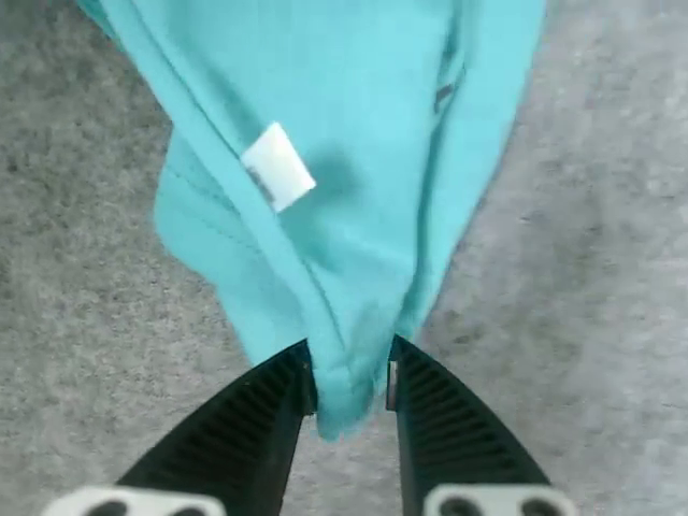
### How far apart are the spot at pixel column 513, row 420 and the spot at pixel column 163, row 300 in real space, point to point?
distance from the spot at pixel column 513, row 420 to the spot at pixel column 163, row 300 is roughly 139 mm

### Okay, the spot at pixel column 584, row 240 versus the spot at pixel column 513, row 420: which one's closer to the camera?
Between the spot at pixel column 584, row 240 and the spot at pixel column 513, row 420, the one more in the foreground is the spot at pixel column 584, row 240.

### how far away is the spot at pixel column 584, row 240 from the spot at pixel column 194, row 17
The spot at pixel column 194, row 17 and the spot at pixel column 584, row 240 sit about 135 mm from each other.

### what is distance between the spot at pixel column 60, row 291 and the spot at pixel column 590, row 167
The spot at pixel column 60, row 291 and the spot at pixel column 590, row 167 are 173 mm apart.

